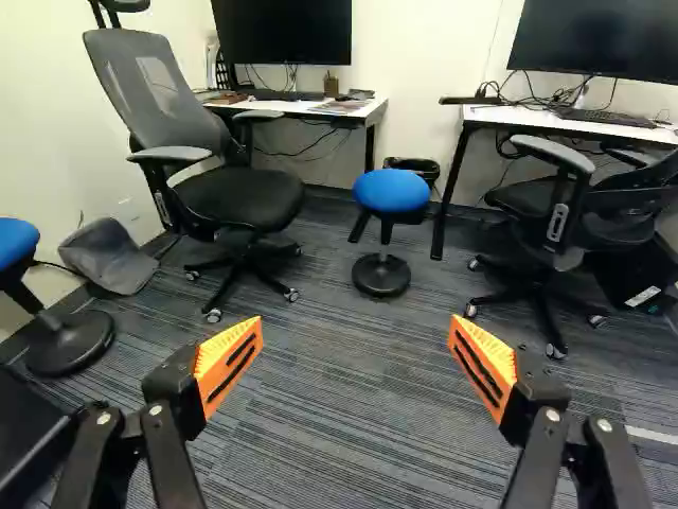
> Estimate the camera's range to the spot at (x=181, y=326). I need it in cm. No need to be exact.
About 118 centimetres
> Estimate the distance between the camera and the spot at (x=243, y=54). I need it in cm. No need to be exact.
About 147 centimetres
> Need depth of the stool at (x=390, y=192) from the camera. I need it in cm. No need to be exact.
About 97 centimetres
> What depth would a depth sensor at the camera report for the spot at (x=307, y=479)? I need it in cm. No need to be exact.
About 76 centimetres
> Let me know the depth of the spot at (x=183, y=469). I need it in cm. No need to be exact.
About 8 centimetres
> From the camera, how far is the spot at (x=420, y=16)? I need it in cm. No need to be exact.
About 138 centimetres
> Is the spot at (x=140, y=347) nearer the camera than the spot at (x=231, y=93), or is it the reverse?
The spot at (x=140, y=347)
